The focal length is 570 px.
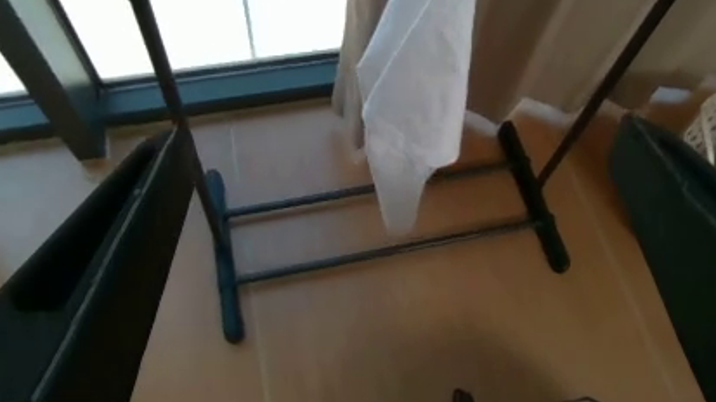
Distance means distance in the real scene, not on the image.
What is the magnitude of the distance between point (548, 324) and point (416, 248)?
0.333 meters

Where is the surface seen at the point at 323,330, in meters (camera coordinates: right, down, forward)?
(-0.076, 0.273, 1.229)

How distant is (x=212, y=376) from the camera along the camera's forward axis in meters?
1.170

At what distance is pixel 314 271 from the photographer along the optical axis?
1.292m

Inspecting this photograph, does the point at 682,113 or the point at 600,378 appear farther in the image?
the point at 682,113

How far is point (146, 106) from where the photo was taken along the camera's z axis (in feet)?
4.636

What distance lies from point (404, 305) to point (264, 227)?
369 mm

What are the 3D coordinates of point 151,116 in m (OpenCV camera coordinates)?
(-0.527, -0.215, 1.428)

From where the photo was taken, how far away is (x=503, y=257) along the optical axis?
1333mm

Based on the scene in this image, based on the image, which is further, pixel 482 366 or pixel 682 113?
pixel 682 113

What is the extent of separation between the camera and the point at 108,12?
125.7 cm

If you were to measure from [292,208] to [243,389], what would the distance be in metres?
0.417

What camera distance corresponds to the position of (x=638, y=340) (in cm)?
126.4

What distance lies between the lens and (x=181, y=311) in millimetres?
1227

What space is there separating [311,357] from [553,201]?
27.63 inches

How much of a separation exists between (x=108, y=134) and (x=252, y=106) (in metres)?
0.365

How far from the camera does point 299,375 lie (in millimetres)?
1183

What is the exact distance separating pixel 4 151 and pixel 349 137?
842mm

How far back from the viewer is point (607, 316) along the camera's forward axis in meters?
1.286

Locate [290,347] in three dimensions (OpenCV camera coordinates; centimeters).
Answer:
(-14.4, 30.5, 120.9)

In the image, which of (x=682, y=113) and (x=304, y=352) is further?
(x=682, y=113)
